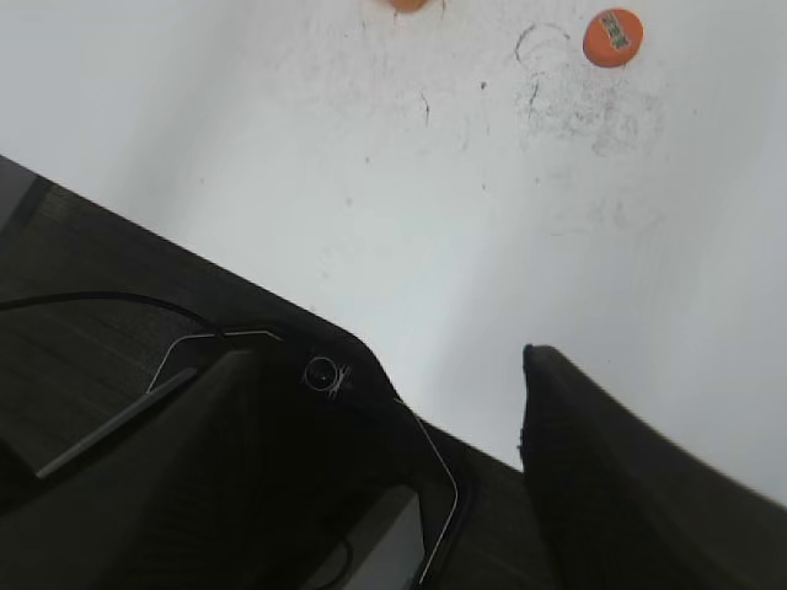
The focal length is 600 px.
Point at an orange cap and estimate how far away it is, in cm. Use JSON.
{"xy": [612, 37], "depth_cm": 31.5}
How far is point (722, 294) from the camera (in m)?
0.303
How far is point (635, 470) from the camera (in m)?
0.077
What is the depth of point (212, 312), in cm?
105.7
